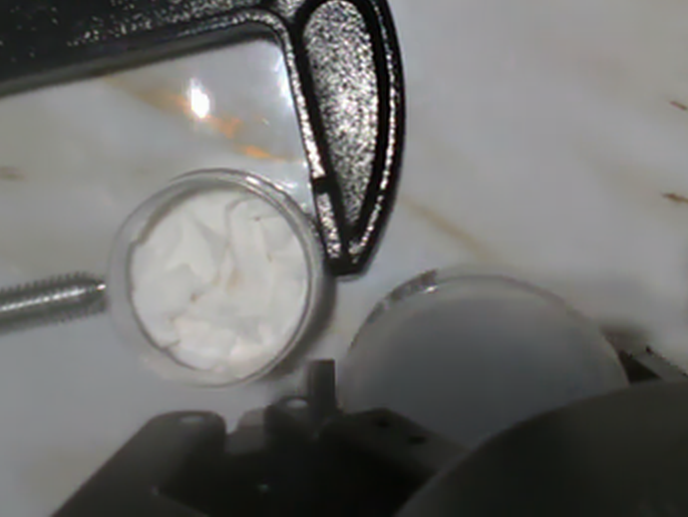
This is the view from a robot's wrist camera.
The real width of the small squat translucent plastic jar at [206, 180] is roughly 6.6 cm.
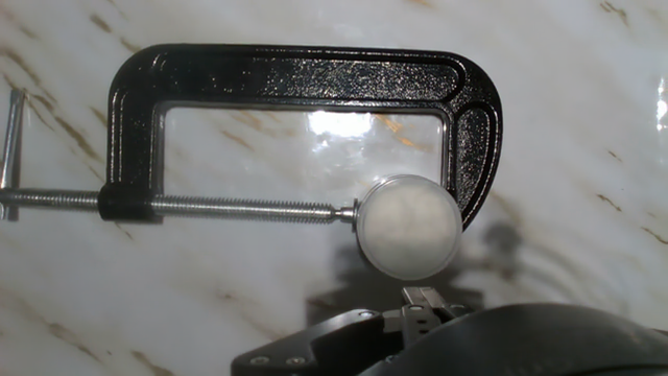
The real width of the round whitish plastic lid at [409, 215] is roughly 6.5 cm.
